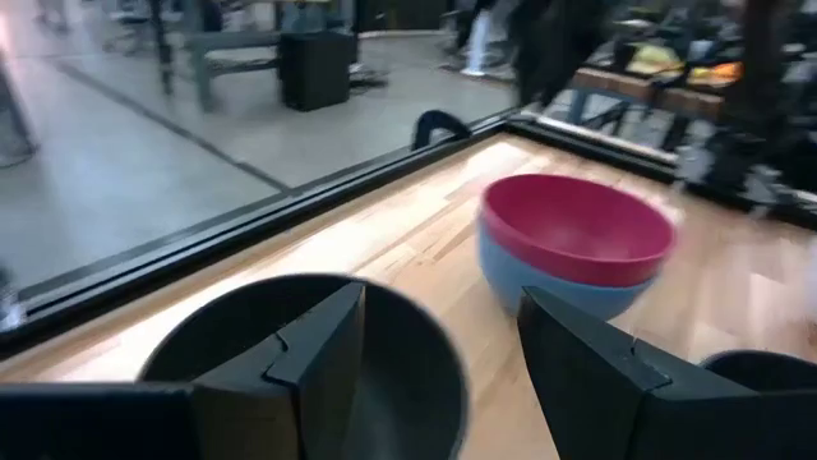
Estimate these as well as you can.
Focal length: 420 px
Question: Given the gripper's current pointing direction, how far ahead of the fingertips is the black bowl near <409, 325> (inches)? A rough figure will do. Reply in plain English.
Answer: 5in ahead.

Question: Is the black bowl near <409, 325> within 2in of the gripper's line of approach?
Answer: no

